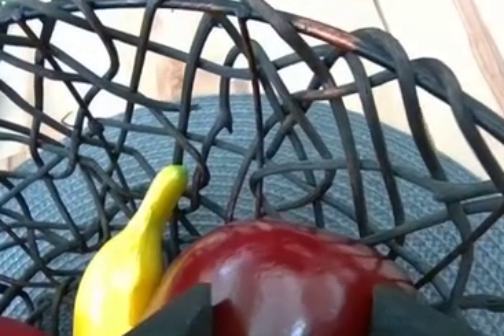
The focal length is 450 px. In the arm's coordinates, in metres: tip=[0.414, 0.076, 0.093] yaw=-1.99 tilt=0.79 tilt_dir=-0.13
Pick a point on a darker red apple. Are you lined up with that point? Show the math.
Darker red apple: at (283, 291)
Going straight down, the gripper lands at: (293, 303)
Gap right in the image: about 0.000 m
Gap up in the image: about 0.000 m
Image right, in the arm's axes = (cos(yaw), sin(yaw)) = (cos(-1.99), sin(-1.99)) = (-0.407, -0.913)
Image up, in the arm's axes = (-sin(yaw), cos(yaw)) = (0.913, -0.407)
Move = gap right * image right + gap up * image up = 0.000 * (-0.407, -0.913) + 0.000 * (0.913, -0.407) = (0.000, 0.000) m
Goal = tip + move = (0.414, 0.076) + (0.000, 0.000) = (0.414, 0.076) m
Length of the move = sqrt(0.000^2 + 0.000^2) = 0.000 m
Lined up (within 0.02 m)? 0.000 < 0.02, so yes
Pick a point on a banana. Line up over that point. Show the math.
Banana: at (122, 269)
Going straight down, the gripper lands at: (293, 303)
Gap right in the image: about -0.050 m
Gap up in the image: about 0.015 m
Image right, in the arm's axes = (cos(yaw), sin(yaw)) = (cos(-1.99), sin(-1.99)) = (-0.407, -0.913)
Image up, in the arm's axes = (-sin(yaw), cos(yaw)) = (0.913, -0.407)
Move = gap right * image right + gap up * image up = -0.050 * (-0.407, -0.913) + 0.015 * (0.913, -0.407) = (0.034, 0.040) m
Goal = tip + move = (0.414, 0.076) + (0.034, 0.040) = (0.448, 0.116) m
Length of the move = sqrt(0.034^2 + 0.040^2) = 0.052 m
Lined up to begin with (within 0.02 m)? 0.052 >= 0.02, so no
